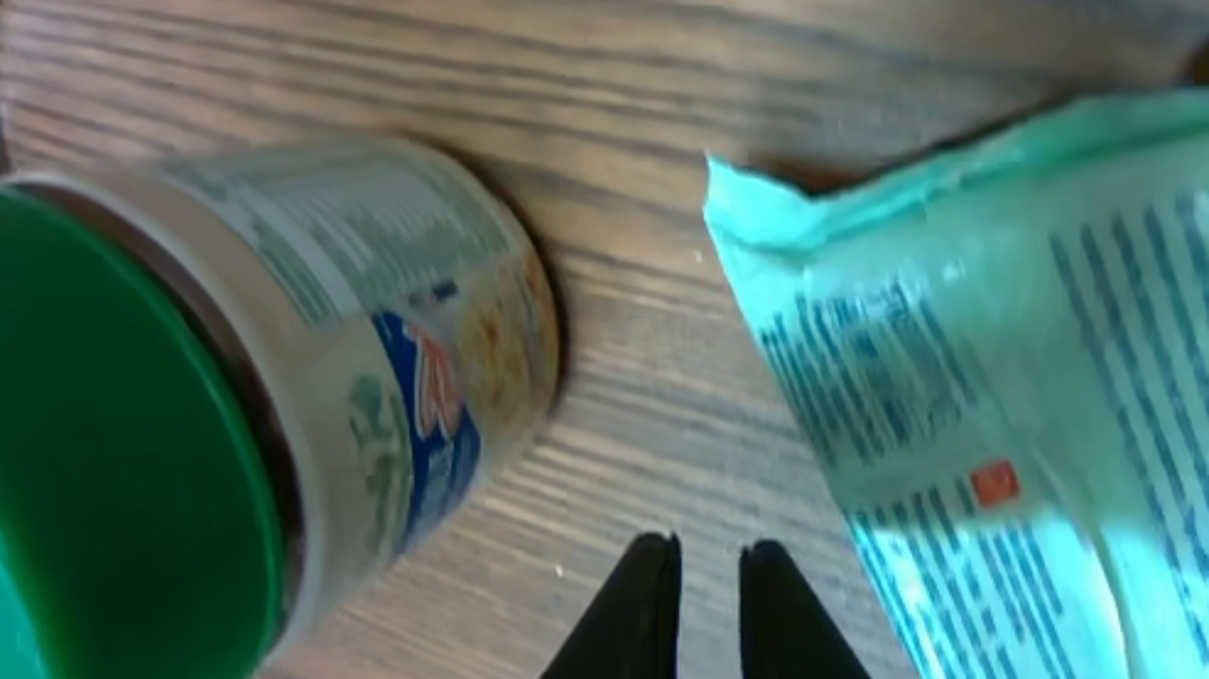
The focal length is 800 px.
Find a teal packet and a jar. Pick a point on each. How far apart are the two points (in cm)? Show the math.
Teal packet: pixel (1119, 329), depth ≈ 8.9 cm
Jar: pixel (258, 317), depth ≈ 8.5 cm
Gap across the image ≈ 9.5 cm
Depth gap = 8.9 - 8.5 = 0.4 cm
Straight-line distance = √(gap across the image² + depth gap²) = √(9.5² + 0.4²) = 9.5 cm
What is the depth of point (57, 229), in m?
0.08
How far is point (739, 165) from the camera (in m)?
0.12
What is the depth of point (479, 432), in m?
0.12
